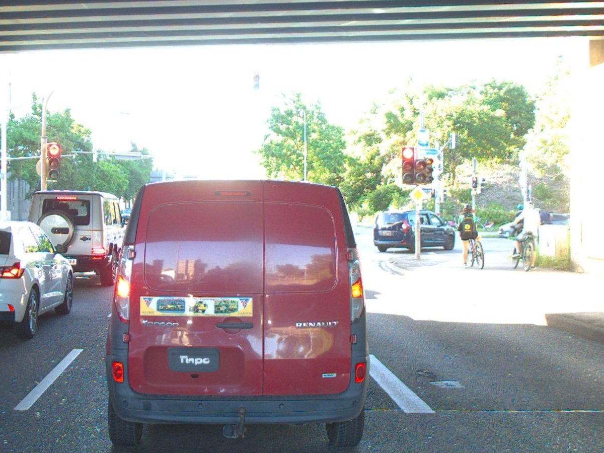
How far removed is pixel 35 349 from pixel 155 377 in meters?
4.88

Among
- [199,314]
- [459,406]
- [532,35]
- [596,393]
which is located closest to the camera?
[199,314]

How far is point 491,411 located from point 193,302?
3065 millimetres

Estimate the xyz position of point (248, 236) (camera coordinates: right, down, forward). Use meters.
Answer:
(-0.34, 0.06, 5.06)

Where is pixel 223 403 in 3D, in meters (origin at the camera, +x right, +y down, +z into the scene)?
(-0.49, 1.05, 5.03)

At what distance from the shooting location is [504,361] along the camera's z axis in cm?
925

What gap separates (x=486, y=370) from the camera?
857 centimetres

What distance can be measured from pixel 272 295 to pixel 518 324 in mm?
8036

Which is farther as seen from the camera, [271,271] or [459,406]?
[459,406]

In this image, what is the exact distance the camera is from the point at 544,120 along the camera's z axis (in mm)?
54887

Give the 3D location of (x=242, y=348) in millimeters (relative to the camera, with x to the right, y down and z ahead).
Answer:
(-371, 725, 5048)

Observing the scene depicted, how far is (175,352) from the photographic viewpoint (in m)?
5.02

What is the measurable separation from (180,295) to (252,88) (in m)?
21.5

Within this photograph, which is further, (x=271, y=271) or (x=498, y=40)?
(x=498, y=40)

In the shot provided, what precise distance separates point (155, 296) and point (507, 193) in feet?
219

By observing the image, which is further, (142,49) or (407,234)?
(407,234)

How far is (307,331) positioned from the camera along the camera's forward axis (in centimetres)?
509

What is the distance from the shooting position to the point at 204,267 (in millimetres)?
5010

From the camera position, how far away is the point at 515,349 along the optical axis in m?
9.98

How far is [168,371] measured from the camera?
16.4 ft

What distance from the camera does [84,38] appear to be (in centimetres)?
1804

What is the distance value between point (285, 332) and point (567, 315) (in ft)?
27.1

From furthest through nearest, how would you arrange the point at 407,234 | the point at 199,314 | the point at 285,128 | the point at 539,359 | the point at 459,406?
the point at 285,128 > the point at 407,234 > the point at 539,359 > the point at 459,406 > the point at 199,314
